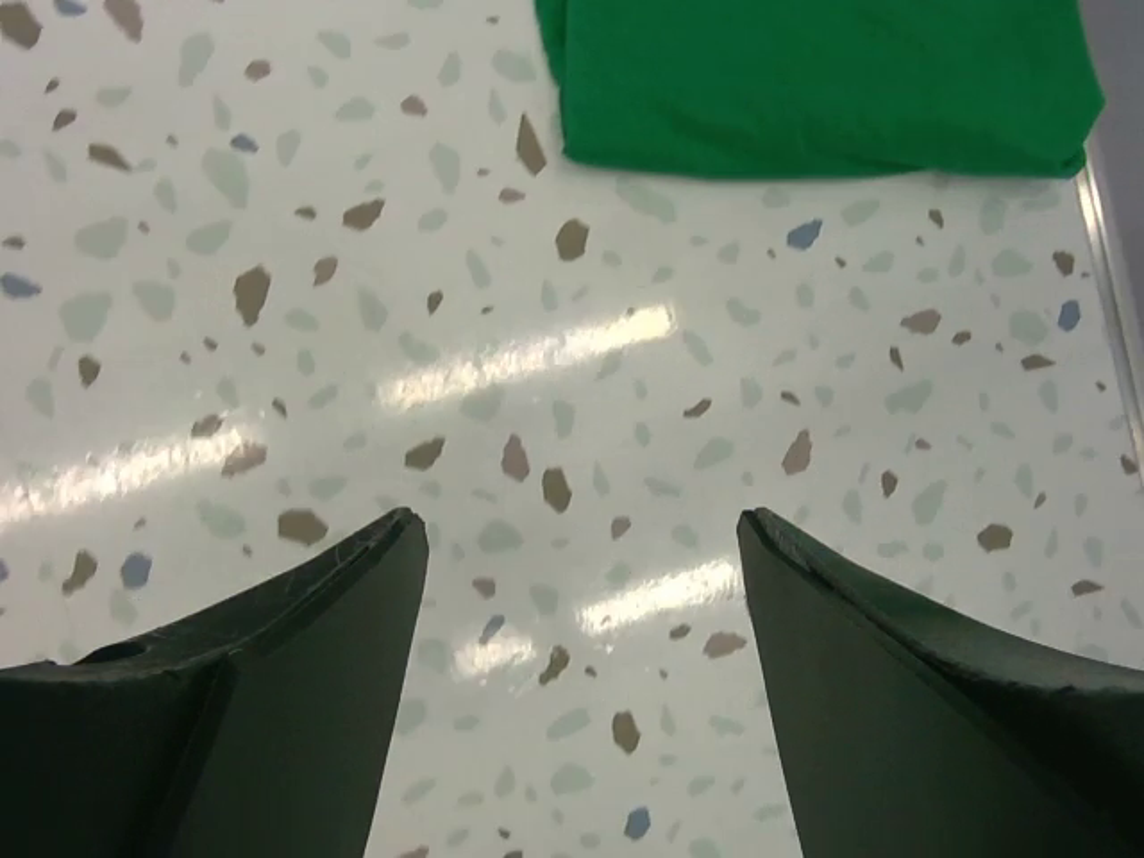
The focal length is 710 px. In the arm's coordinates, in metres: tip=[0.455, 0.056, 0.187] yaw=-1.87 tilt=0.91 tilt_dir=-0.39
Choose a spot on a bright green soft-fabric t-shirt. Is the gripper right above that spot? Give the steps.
Bright green soft-fabric t-shirt: at (692, 88)
Going straight down, the gripper lands at: (539, 490)
Error right in the picture ≈ 0.065 m
Error up in the picture ≈ 0.176 m
Picture right, in the arm's axes = (cos(yaw), sin(yaw)) = (cos(-1.87), sin(-1.87)) = (-0.295, -0.956)
Picture up, in the arm's axes = (-sin(yaw), cos(yaw)) = (0.956, -0.295)
Move = error right × picture right + error up × picture up = 0.065 × (-0.295, -0.956) + 0.176 × (0.956, -0.295) = (0.149, -0.114) m
Goal = tip + move = (0.455, 0.056) + (0.149, -0.114) = (0.604, -0.058) m
Distance to move = √(0.149² + (-0.114)²) = 0.188 m
Lined up (within 0.02 m)? 0.188 ≥ 0.02, so no
